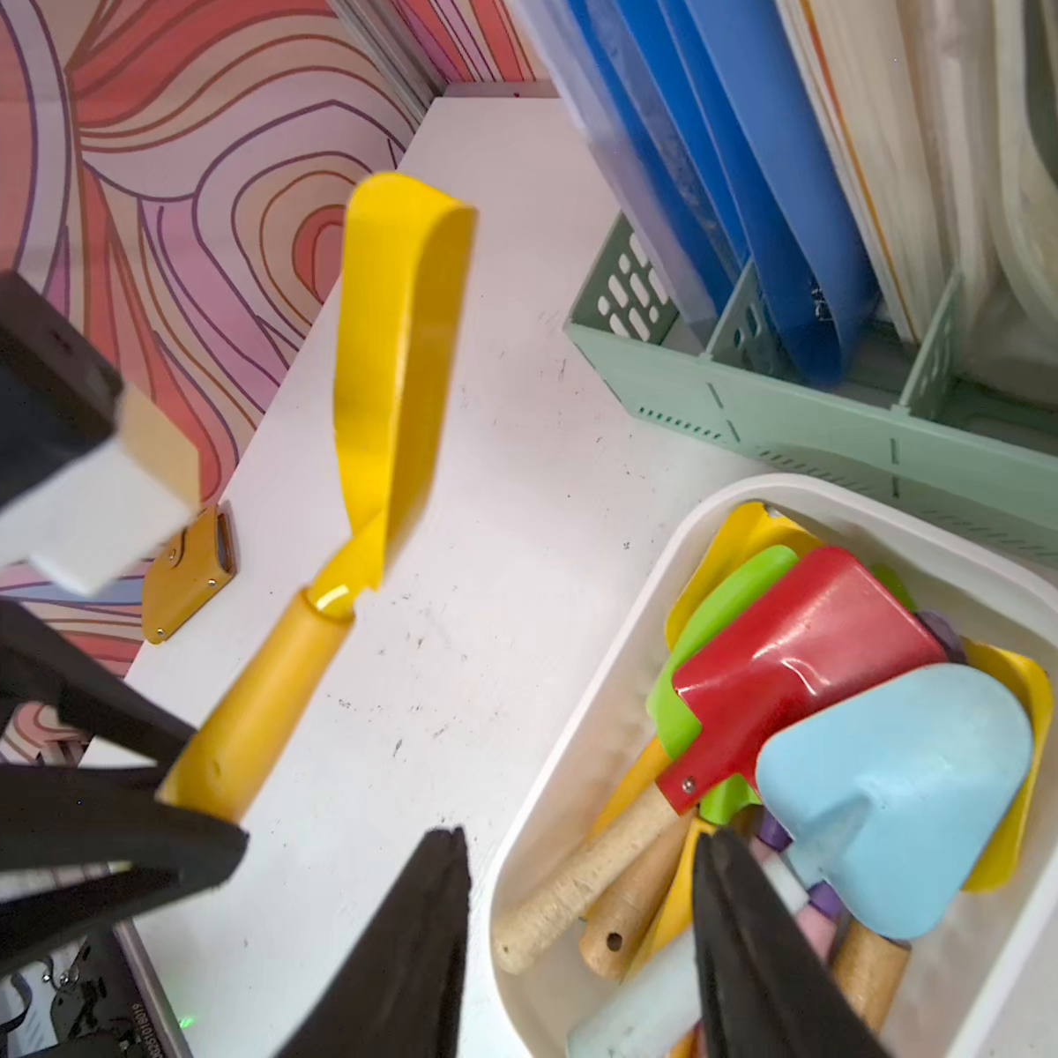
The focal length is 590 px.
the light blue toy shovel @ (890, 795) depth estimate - 21.6 centimeters
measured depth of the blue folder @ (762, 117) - 19.7 centimeters
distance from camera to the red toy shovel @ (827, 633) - 23.4 centimeters
